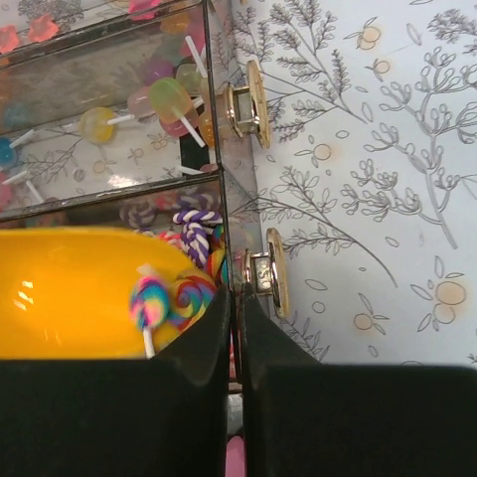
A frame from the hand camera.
### Is the gold clasps at pixel x=269, y=283 leftward or rightward of the gripper?
Right.

